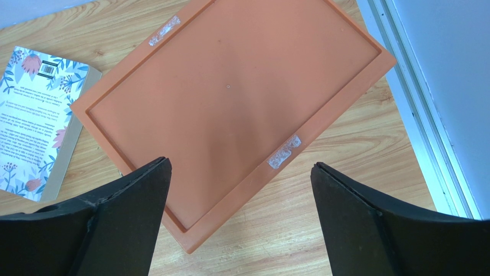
> does the gripper need to shift right to line up with the flower booklet at (44, 81)
(Y/N)
N
> If we only count the gripper's forward direction, how far is the flower booklet at (44, 81) from the fingertips?
Approximately 20.4 cm
